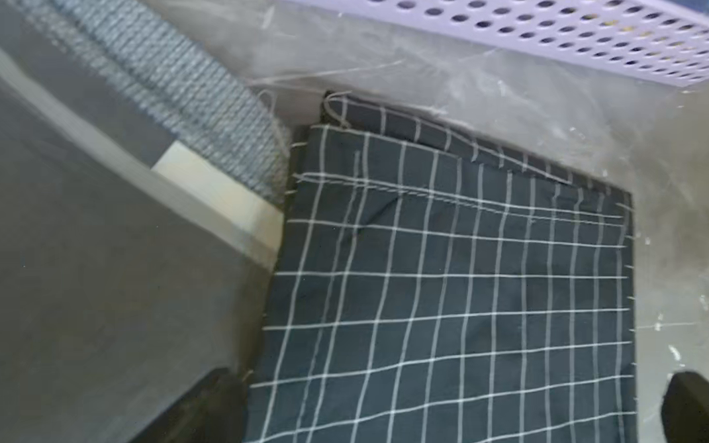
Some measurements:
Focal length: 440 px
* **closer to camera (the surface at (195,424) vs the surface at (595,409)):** surface at (195,424)
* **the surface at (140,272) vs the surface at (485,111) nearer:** surface at (140,272)
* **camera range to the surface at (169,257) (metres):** 0.162
